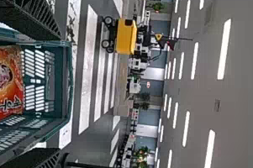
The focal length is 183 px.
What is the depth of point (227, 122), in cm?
341.8
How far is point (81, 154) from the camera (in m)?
3.476
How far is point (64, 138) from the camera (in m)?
2.657
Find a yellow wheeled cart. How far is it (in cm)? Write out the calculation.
Position in the image: (126, 35)
Opposite edges: (118, 53), (120, 19)
Size in pixels = sqrt((120 - 118)^2 + (53 - 19)^2) = 34 px
Actual size: about 75.1 cm
Depth = focal length * actual size / size in pixels = 183 * 75.1 / 34 = 404.2 cm
